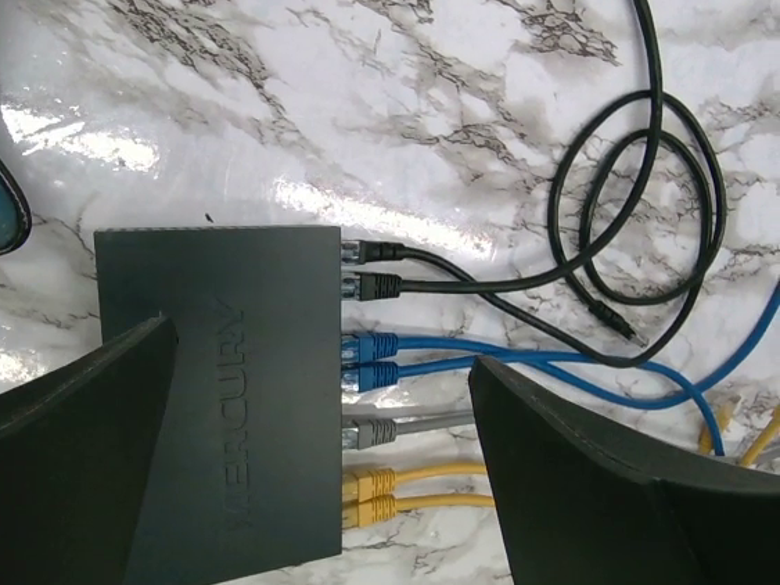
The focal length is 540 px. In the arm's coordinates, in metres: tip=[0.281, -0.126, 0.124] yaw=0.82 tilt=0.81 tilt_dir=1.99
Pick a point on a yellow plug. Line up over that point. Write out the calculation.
Yellow plug: pixel (359, 514)
Spot straight below the gripper: (249, 320)
Offset right in the image ≈ 0.055 m
Offset up in the image ≈ -0.104 m
Image right, in the arm's axes = (cos(yaw), sin(yaw)) = (cos(0.82), sin(0.82)) = (0.682, 0.731)
Image up, in the arm's axes = (-sin(yaw), cos(yaw)) = (-0.731, 0.682)
Move = offset right × image right + offset up × image up = 0.055 × (0.682, 0.731) + (-0.104) × (-0.731, 0.682) = (0.114, -0.031) m
Goal = tip + move = (0.281, -0.126) + (0.114, -0.031) = (0.395, -0.157) m
Distance to move = √(0.114² + (-0.031)²) = 0.118 m
Lined up before the move (within 0.02 m)? 0.118 ≥ 0.02, so no
